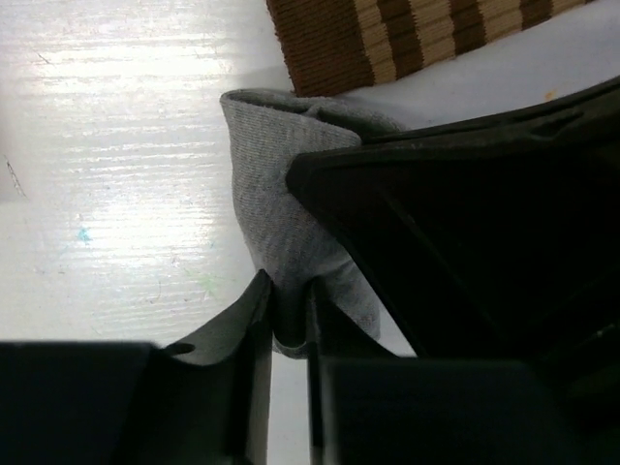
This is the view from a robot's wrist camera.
Not the pixel distance, the real one: how far is the point at (576, 346) from the point at (557, 126) in cm? No need to be exact.
Answer: 4 cm
Not the pixel distance, the real one: how far is the point at (479, 138) from the point at (297, 43) in cm? No need to be exact.
Answer: 8 cm
Not the pixel distance, the real one: how far is the point at (351, 157) from the point at (402, 125) in cm? No need to be exact.
Answer: 6 cm
quick check: the point at (479, 138) or the point at (324, 313) closer to cam?
Answer: The point at (479, 138)
What's nearer the camera in this picture, the point at (402, 125) or the point at (557, 126)?
Answer: The point at (557, 126)
What depth does the camera see the point at (351, 157) at in cm? No need to be exact.
Answer: 10 cm
How far does the camera sit from the point at (297, 43) in cm? No need to be exact.
Answer: 13 cm
Is the point at (576, 346) at less than 3 cm from the camera? Answer yes or no.
Answer: No
